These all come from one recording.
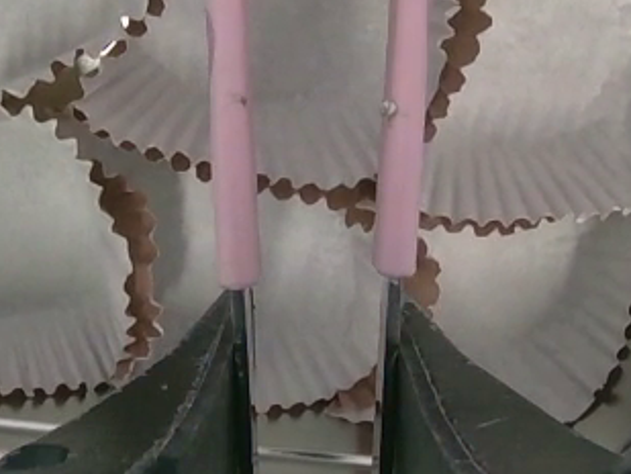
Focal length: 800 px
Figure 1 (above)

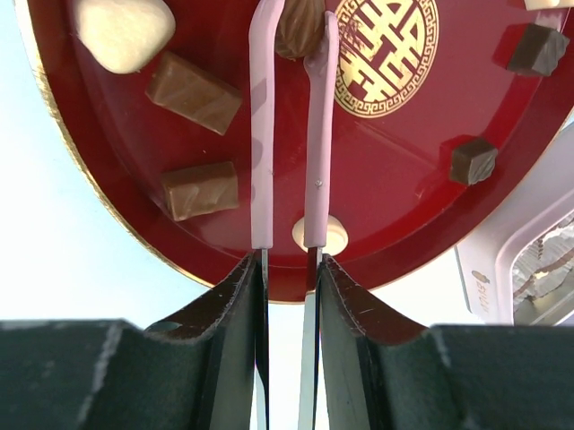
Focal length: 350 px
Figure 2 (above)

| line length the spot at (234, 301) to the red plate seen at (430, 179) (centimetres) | 20.0 |
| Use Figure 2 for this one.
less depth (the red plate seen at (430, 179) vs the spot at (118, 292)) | spot at (118, 292) |
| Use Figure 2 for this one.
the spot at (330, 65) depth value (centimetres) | 14.3 |
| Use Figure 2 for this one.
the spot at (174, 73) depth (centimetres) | 13.4 |
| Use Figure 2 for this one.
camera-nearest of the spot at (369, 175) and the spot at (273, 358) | spot at (369, 175) |
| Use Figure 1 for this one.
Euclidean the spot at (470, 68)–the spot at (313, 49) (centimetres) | 3.6 |
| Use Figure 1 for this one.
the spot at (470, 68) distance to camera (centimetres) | 17.9 |
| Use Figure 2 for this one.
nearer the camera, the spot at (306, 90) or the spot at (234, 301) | spot at (234, 301) |
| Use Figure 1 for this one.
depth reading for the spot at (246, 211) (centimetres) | 12.7 |
